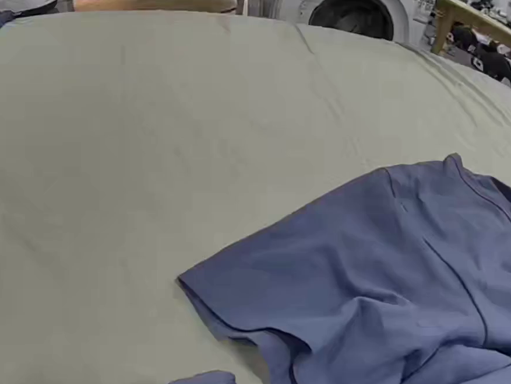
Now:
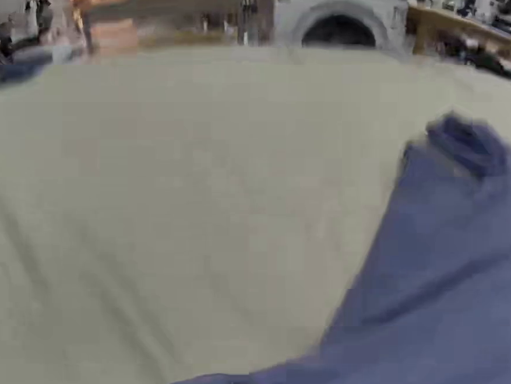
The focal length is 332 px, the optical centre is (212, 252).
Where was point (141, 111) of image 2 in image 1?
[81, 133]
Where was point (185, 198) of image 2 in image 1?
[114, 361]
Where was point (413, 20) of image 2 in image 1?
[439, 12]
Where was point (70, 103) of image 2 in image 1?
[0, 104]
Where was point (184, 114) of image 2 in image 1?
[139, 148]
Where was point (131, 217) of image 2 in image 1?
out of view
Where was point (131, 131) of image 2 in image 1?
[58, 179]
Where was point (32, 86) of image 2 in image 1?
out of view
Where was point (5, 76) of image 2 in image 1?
out of view
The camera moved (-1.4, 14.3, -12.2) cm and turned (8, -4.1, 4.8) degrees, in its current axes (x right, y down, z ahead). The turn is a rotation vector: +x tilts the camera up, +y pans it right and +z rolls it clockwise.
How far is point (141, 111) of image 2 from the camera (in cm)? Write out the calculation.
Match in image 1: (81, 133)
Lens distortion: too large to triangulate
Depth ≈ 45.8 cm
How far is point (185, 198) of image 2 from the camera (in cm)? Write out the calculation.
Match in image 1: (114, 361)
Lens distortion: too large to triangulate
Depth ≈ 30.0 cm
